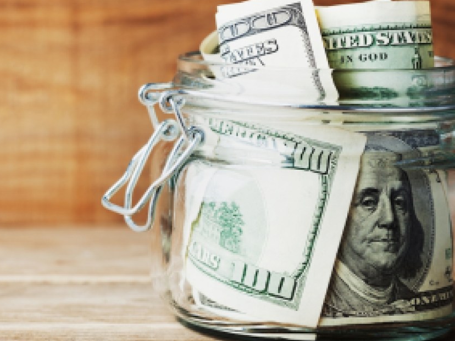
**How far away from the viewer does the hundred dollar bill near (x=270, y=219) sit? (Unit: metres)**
0.411

